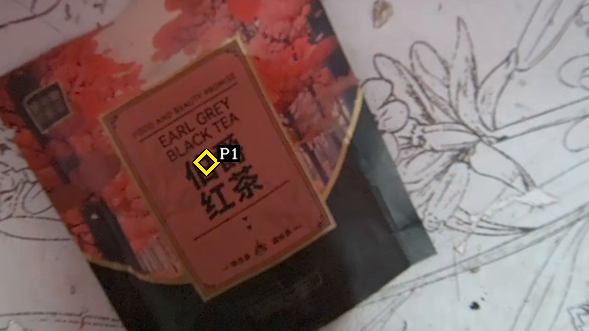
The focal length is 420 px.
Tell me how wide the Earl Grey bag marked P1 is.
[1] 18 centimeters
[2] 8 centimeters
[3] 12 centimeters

2

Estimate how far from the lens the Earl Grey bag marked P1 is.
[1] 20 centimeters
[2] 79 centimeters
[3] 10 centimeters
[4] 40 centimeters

3

